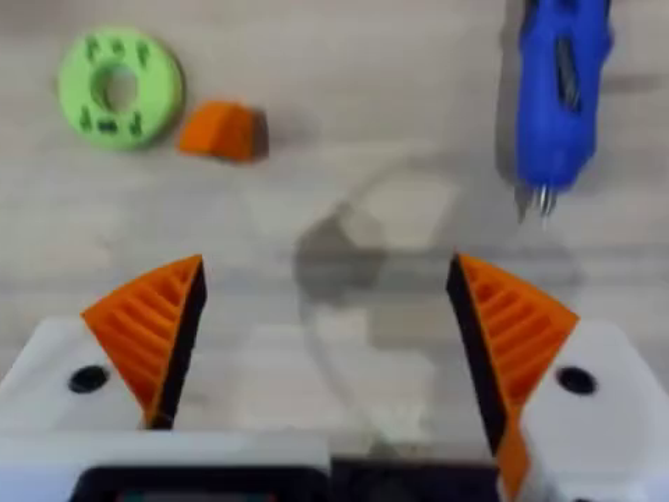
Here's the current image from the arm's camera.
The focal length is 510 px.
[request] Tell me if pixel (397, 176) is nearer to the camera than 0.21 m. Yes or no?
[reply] No
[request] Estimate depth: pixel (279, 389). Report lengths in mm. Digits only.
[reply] 391
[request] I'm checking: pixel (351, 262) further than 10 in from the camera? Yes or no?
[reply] Yes
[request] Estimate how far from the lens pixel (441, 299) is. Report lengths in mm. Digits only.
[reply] 369
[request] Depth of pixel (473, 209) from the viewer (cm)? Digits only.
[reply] 36.0
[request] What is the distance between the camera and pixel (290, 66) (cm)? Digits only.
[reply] 36.5
